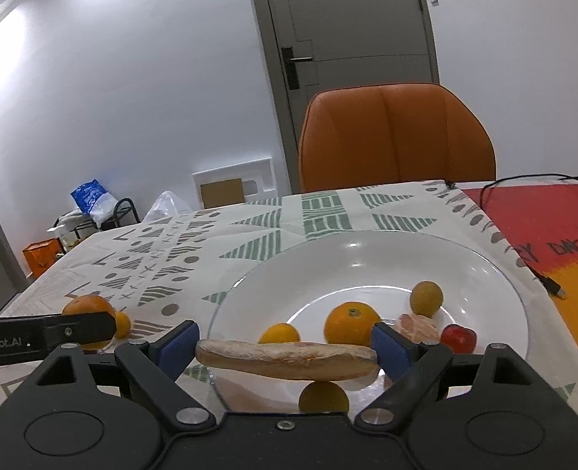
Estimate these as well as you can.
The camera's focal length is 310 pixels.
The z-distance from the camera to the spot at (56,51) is 1.410 metres.
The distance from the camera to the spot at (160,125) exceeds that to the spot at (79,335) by 1.524 metres.
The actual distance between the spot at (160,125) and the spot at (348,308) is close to 1.801 metres.
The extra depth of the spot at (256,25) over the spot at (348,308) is 1.192 metres.
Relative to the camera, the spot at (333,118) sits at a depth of 0.685 metres.
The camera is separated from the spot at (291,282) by 0.259 metres.
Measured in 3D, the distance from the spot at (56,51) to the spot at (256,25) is 1.395 metres.
